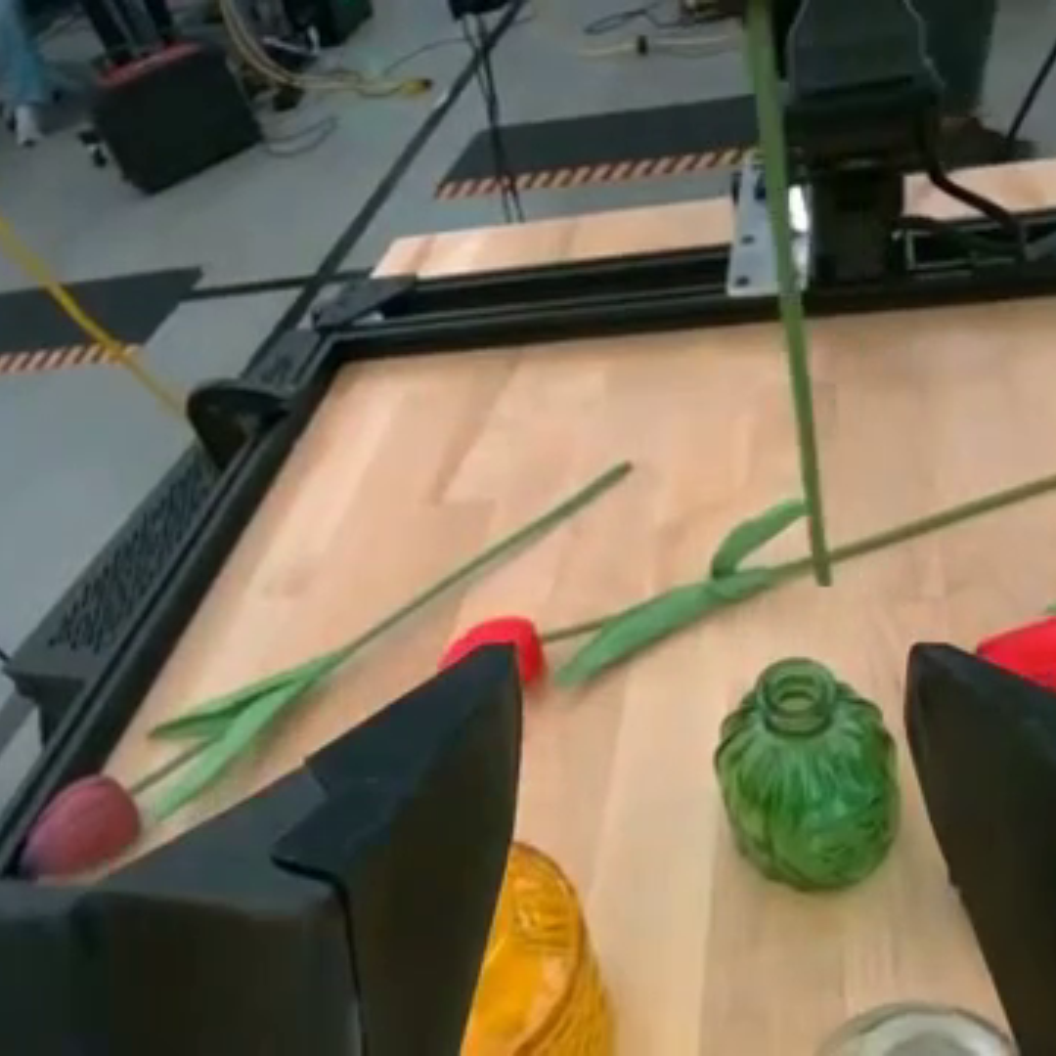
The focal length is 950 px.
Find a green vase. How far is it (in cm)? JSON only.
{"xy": [805, 749], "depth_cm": 31.8}
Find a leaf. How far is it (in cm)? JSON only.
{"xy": [764, 526], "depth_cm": 43.6}
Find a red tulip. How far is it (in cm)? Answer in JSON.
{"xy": [1045, 649], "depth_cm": 36.4}
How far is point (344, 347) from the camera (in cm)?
67.4
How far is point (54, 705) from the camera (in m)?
0.982
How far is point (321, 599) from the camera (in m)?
0.510
